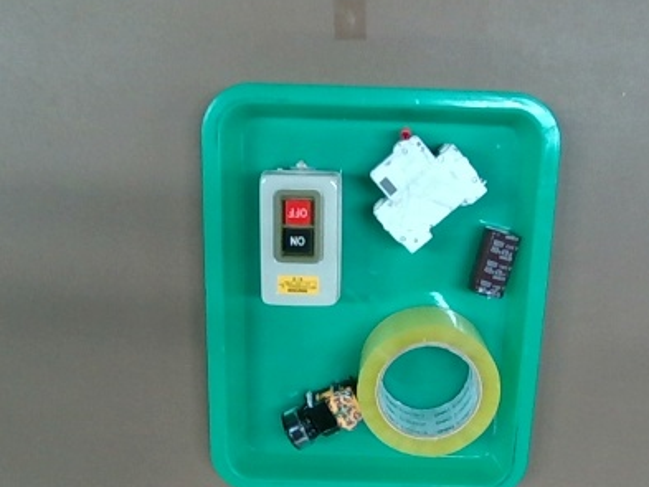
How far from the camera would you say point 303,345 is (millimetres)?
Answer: Approximately 534 mm.
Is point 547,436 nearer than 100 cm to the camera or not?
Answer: Yes.
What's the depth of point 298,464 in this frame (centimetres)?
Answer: The depth is 54.3 cm.
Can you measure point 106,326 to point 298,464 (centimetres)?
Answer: That's roughly 20.0 cm.
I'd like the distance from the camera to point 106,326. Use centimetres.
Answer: The camera is 54.2 cm from point 106,326.
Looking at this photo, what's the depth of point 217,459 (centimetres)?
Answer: About 52.6 cm.
